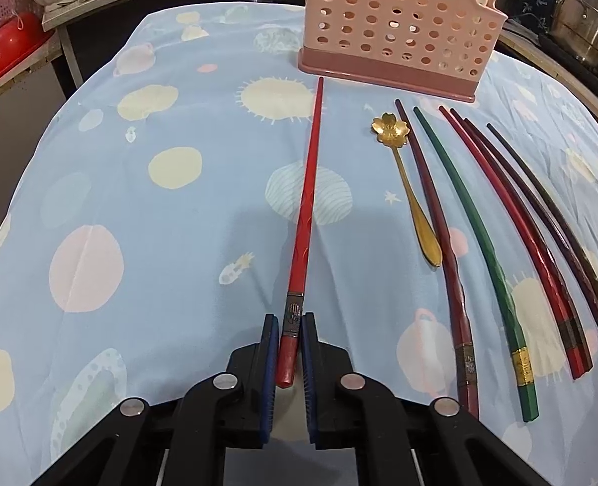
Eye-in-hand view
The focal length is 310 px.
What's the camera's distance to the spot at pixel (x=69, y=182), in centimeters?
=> About 15.7 centimeters from the camera.
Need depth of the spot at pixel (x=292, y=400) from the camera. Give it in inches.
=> Its depth is about 4.3 inches.
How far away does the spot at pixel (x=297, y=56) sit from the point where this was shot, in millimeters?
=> 264 millimeters from the camera.
